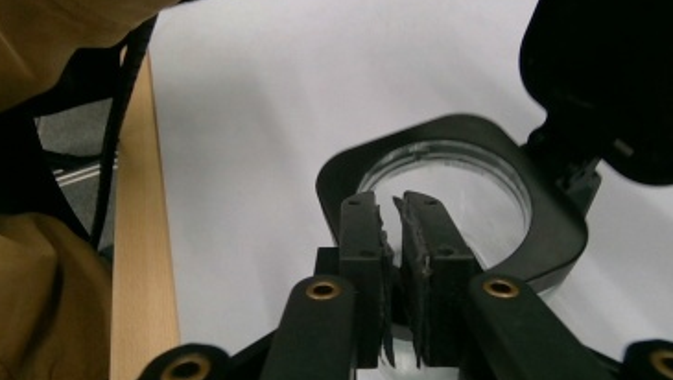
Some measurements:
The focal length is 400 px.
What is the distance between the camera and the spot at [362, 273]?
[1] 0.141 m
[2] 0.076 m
[2]
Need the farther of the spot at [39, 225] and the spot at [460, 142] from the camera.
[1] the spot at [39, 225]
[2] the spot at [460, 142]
[1]
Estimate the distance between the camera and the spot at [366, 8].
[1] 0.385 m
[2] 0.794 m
[1]
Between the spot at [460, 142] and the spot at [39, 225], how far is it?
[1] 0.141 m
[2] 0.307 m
[2]
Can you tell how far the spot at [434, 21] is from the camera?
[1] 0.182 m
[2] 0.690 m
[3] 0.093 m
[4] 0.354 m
[4]
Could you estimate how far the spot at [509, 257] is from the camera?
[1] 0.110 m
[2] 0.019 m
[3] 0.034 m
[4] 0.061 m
[1]
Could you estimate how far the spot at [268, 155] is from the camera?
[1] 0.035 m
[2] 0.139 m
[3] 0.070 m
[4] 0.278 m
[4]
